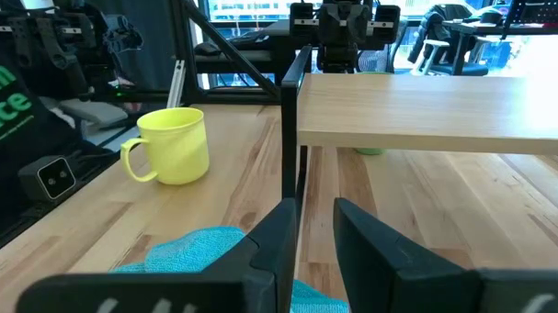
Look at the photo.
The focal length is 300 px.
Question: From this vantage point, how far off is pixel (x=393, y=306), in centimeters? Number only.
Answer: 5.9

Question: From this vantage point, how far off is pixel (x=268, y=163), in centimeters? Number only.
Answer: 47.6

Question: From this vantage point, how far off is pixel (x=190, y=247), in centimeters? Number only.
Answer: 26.5

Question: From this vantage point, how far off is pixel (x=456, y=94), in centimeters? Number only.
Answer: 29.0

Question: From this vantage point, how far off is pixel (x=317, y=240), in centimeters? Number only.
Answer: 32.0

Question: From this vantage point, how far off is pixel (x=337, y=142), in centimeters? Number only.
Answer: 21.1

